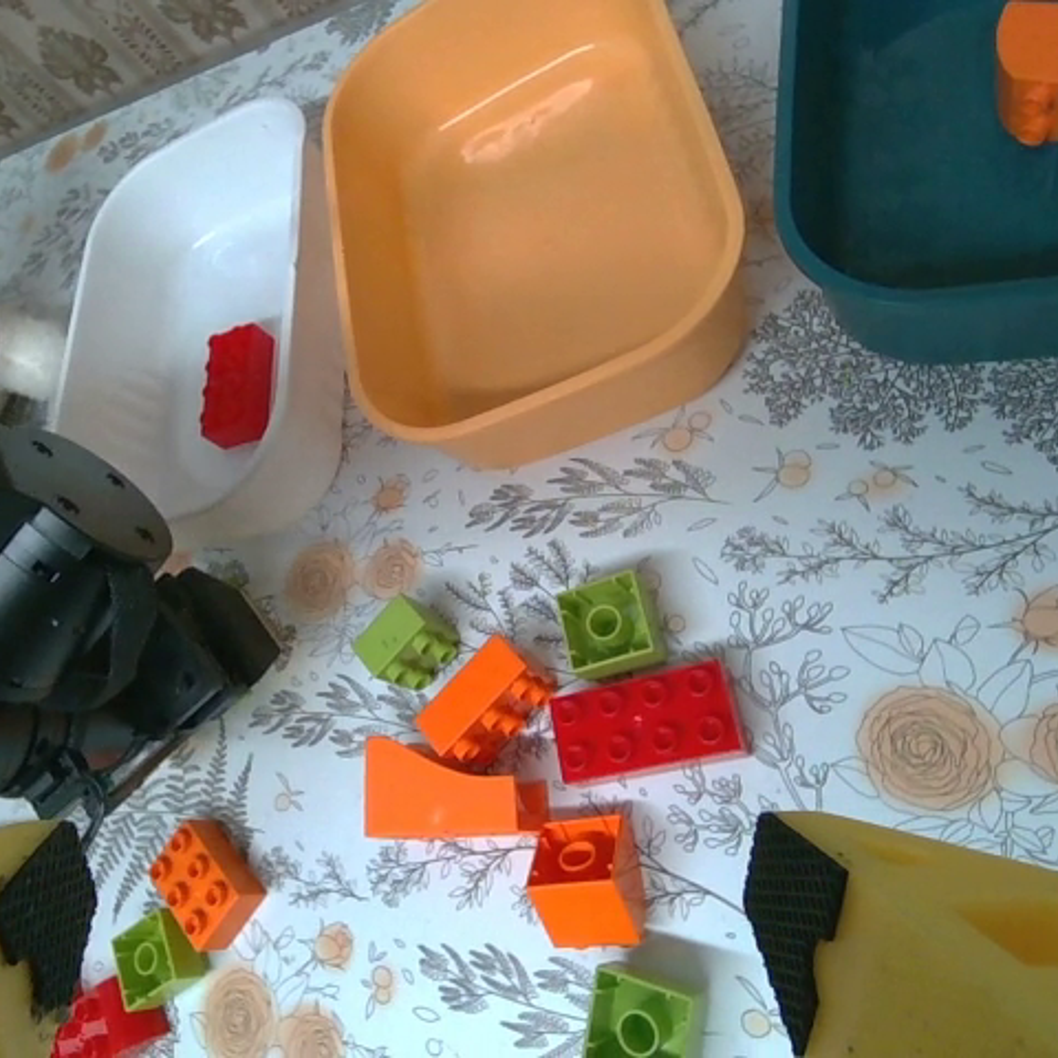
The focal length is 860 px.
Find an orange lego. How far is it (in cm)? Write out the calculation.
Pixel: (206, 880)
Opposite edges: (172, 835), (238, 931)
Apparent size = sqrt((238 - 172)**2 + (931 - 835)**2) = 116 px
True size ~ 5.2 cm
Depth = focal length * true size / apparent size = 860 * 5.2 / 116 = 38.6 cm
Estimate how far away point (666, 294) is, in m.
0.368
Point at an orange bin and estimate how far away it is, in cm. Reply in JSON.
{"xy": [538, 208], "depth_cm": 42.0}
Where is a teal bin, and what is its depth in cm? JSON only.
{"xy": [955, 241], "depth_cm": 31.3}
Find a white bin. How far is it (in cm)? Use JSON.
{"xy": [210, 241], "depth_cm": 54.0}
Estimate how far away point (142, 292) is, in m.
0.523
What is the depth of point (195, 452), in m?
0.494
